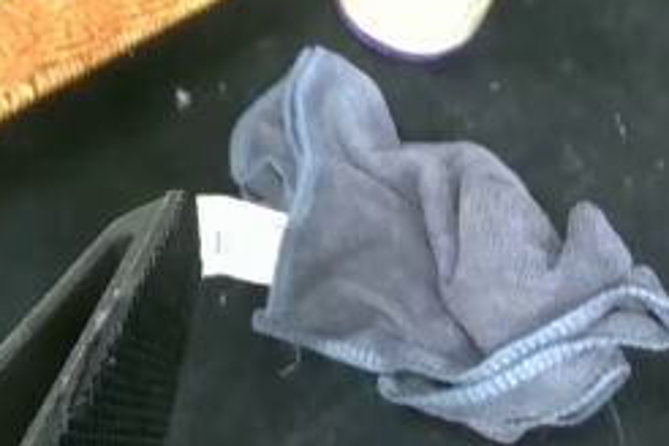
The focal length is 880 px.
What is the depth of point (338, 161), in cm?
27.8
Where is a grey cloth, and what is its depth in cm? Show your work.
Pixel: (433, 286)
Edge pixels: (232, 154), (621, 382)
Span in the image = √((621 − 232)² + (382 − 154)²) = 451 px
Physical span ≈ 15.3 cm
Depth = focal length × physical span ÷ span in the image = 880 × 15.3 ÷ 451 = 29.9 cm
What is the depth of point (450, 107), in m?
0.353
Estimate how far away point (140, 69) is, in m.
0.329
